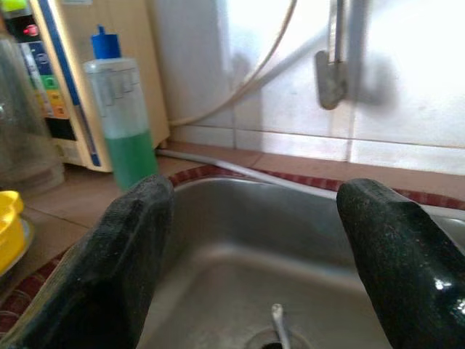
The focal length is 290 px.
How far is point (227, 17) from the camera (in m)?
0.422
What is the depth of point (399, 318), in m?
0.066
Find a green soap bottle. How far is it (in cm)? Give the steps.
Position in the image: (112, 73)
Edges: (98, 111), (143, 99)
Size in pixels = √((143 - 98)² + (111 - 99)²) = 47 px
True size ≈ 5.5 cm
Depth = focal length · true size / size in pixels = 290 · 5.5 / 47 = 33.9 cm
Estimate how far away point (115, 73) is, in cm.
32.8
